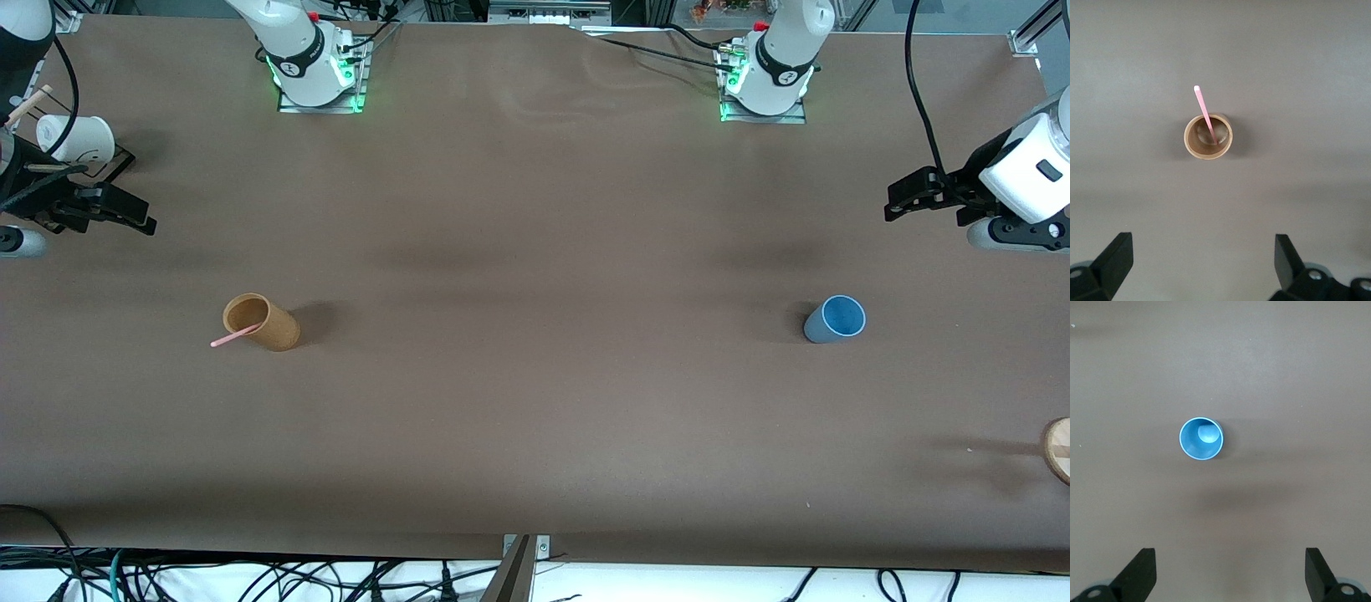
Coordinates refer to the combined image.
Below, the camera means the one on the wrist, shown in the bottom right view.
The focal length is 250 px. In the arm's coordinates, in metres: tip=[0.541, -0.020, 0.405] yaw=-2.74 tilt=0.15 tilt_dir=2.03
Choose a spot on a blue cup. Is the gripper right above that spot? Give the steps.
Blue cup: at (1201, 439)
Where the gripper would land: (1240, 441)
Gap right in the image ≈ -0.086 m
Gap up in the image ≈ 0.008 m
Image right, in the arm's axes = (cos(yaw), sin(yaw)) = (cos(-2.74), sin(-2.74)) = (-0.920, -0.391)
Image up, in the arm's axes = (-sin(yaw), cos(yaw)) = (0.391, -0.920)
Move = gap right · image right + gap up · image up = -0.086 · (-0.920, -0.391) + 0.008 · (0.391, -0.920) = (0.082, 0.026) m
Target = tip + move = (0.541, -0.020) + (0.082, 0.026) = (0.623, 0.006) m
Length of the move = √(0.082² + 0.026²) = 0.086 m
Lined up (within 0.02 m)? 0.086 ≥ 0.02, so no
